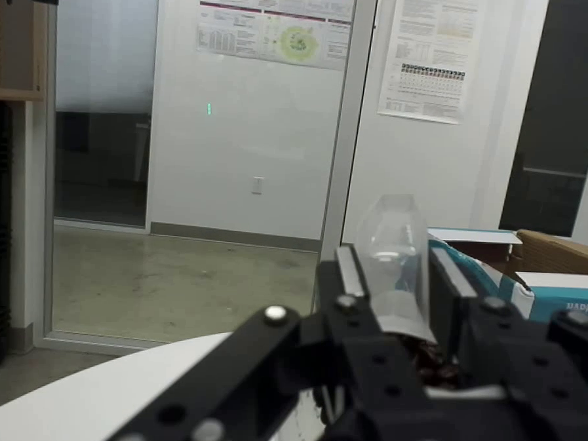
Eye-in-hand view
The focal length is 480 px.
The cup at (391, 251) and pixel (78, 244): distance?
2.79 m

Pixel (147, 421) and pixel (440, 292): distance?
0.10 m

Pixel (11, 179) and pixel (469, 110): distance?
2.35 m

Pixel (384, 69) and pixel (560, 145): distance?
1.11 m

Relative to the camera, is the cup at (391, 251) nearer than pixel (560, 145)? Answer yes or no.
yes

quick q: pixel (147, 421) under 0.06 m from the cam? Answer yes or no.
no

